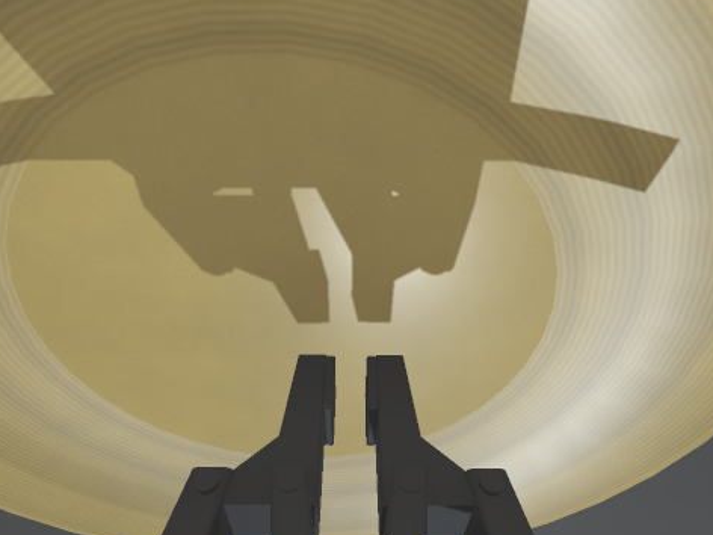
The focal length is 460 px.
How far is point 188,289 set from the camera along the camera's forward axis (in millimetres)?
118

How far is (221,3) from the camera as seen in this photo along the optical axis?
7.5 cm

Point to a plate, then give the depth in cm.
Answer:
(349, 230), 10.7 cm

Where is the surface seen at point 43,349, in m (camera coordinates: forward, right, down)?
(0.132, -0.090, 0.024)

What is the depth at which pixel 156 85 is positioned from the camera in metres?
0.09

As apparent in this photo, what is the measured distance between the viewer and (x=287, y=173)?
9.8cm

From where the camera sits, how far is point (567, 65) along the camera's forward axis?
0.259 feet

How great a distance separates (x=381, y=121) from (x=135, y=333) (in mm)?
90

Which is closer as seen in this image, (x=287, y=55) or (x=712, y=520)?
(x=287, y=55)

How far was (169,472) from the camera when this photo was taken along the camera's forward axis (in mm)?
169

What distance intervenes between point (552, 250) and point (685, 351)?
4.6cm

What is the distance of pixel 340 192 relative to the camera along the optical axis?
0.331 feet

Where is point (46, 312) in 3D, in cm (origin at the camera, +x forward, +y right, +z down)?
(12.3, -8.3, 1.2)

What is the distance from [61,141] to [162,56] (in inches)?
1.16

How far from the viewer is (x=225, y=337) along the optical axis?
13.0cm

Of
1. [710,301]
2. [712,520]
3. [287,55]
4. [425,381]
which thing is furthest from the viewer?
[712,520]

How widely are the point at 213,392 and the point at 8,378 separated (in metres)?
0.06

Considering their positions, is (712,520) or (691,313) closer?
(691,313)
